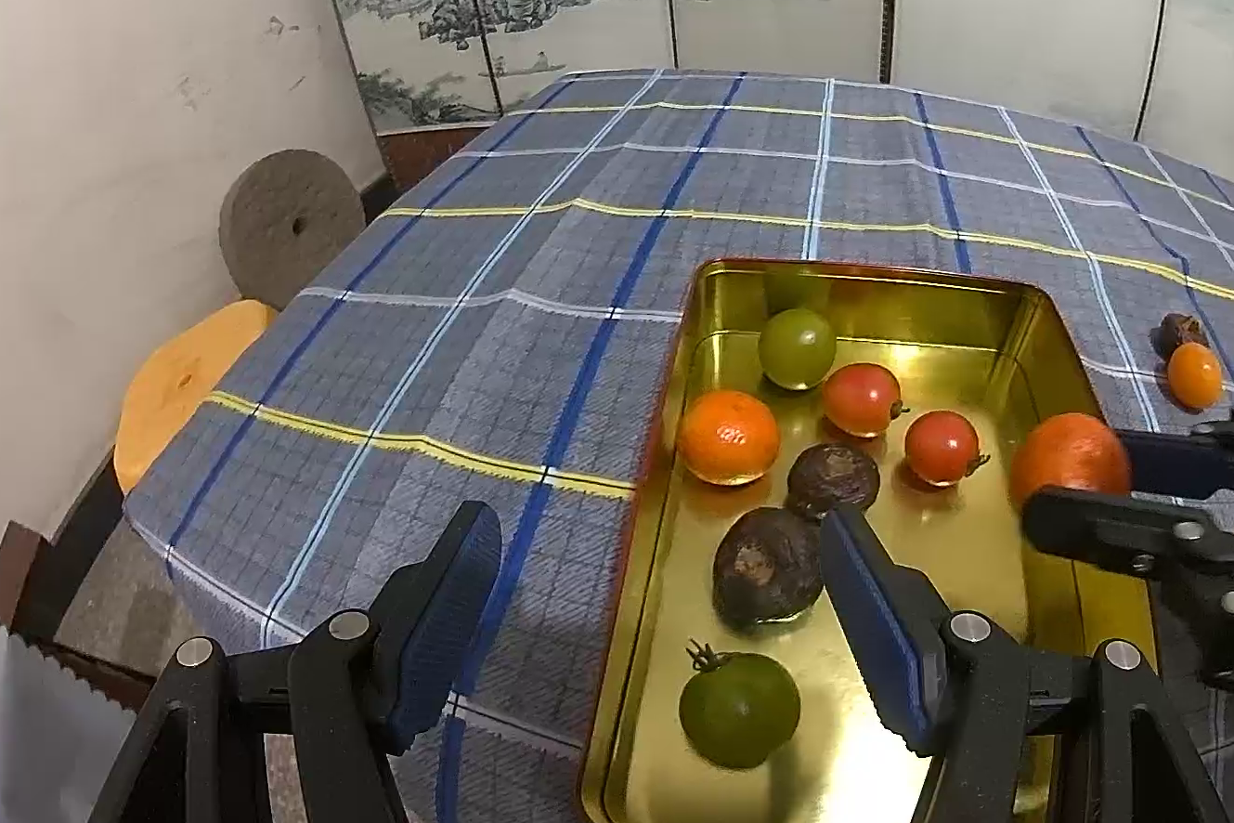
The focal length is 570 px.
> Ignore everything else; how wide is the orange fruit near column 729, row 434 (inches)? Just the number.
1.6
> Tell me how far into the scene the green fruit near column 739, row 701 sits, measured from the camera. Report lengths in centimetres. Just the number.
14.1
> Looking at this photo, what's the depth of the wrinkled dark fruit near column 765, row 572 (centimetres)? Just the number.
17.9
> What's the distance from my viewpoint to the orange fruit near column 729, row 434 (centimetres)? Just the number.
21.3
